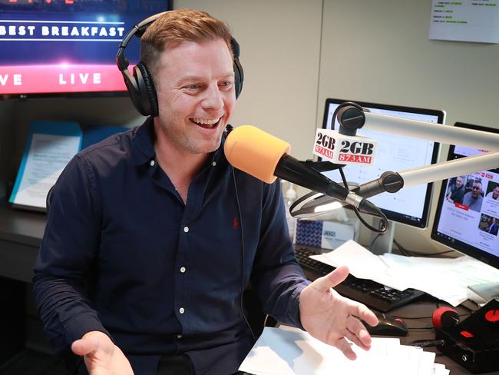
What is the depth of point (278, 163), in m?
1.048
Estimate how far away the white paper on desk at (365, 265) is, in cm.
185.0
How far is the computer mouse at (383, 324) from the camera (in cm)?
147.7
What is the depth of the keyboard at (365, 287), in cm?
167.1
